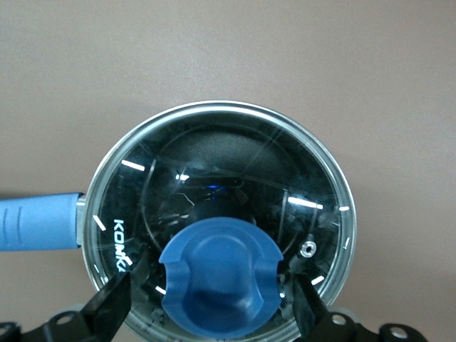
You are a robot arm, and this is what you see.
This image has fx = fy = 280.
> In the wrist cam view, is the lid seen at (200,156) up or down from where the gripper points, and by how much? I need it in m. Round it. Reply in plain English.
0.07 m up.
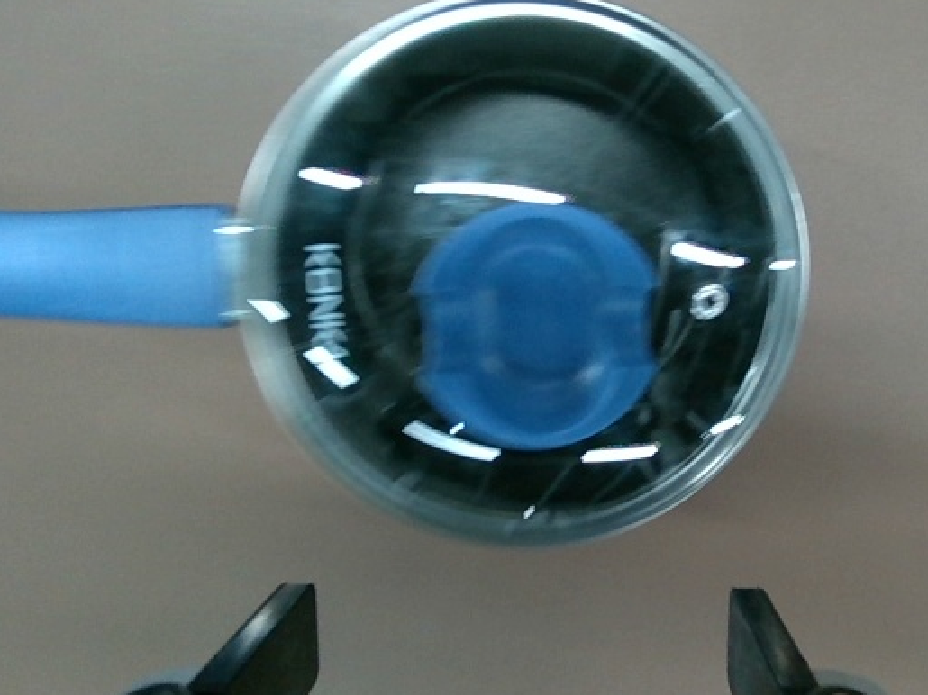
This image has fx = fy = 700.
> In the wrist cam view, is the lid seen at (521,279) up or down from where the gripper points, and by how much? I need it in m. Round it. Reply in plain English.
0.08 m up.
